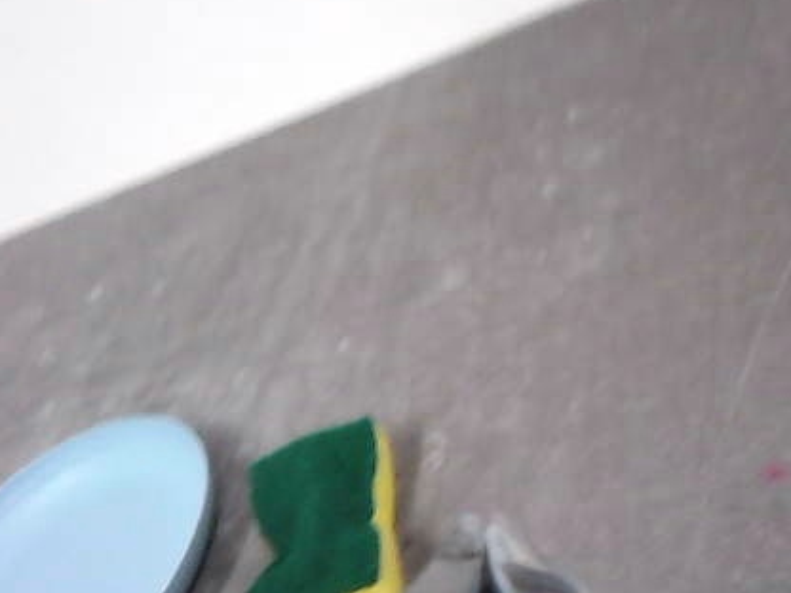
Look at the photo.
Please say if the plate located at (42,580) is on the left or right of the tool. Left.
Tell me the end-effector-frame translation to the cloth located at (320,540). 6.8 centimeters left, 11.6 centimeters down, 18.8 centimeters forward.
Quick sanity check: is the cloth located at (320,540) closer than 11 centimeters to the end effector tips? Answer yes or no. No.
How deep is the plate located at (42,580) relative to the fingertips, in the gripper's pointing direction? 28.0 centimeters.
